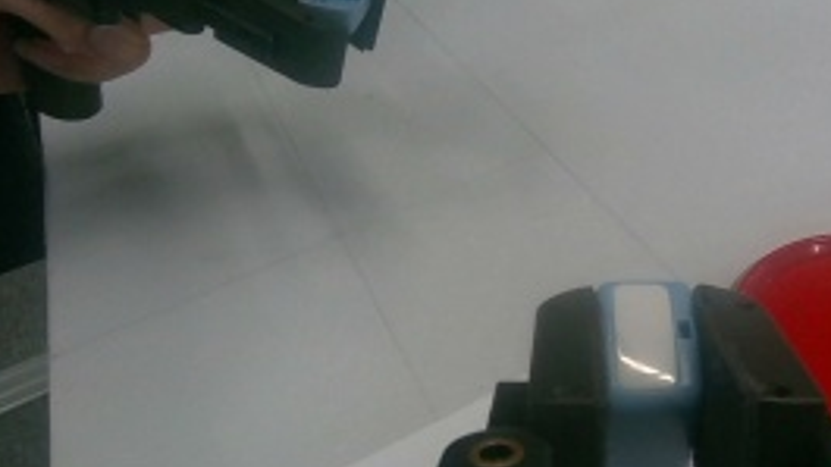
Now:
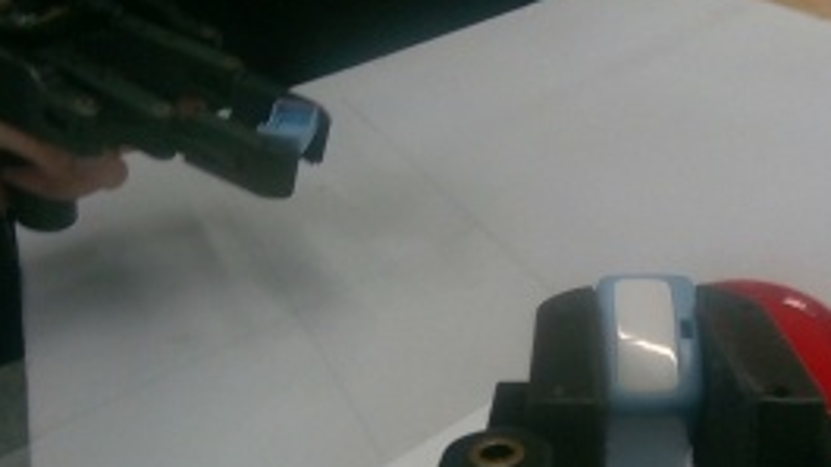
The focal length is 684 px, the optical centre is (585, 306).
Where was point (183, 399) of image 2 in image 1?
[213, 326]
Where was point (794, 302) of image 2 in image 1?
out of view
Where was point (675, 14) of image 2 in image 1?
out of view
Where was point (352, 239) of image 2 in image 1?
[403, 156]
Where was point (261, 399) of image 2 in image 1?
[299, 333]
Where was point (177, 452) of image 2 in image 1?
[205, 387]
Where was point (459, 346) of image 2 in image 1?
[522, 288]
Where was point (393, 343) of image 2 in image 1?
[447, 279]
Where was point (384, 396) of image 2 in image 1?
[436, 340]
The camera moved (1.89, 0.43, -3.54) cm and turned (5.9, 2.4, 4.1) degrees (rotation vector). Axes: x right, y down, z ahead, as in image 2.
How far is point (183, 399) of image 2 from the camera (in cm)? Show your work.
Same point in image 1: (213, 326)
Lens distortion: small
Without the rotation = (213, 326) rotated by (-5.9, -2.4, -4.1) degrees = (176, 427)
Shift in y = 427 - 399 = 28 px
Pixels from centre = 427 - 306 = 121 px
Depth = (focal length * move down - pixels from centre * move ahead) / shift = (684 * 0.43 - 121 * (-3.54)) / 28 = (294.12 - (-428.34)) / 28 = 722.46 / 28 = 25.8 cm
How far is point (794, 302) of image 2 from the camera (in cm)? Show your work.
Same point in image 1: out of view, so can't triangulate
Depth ≈ 24.5 cm
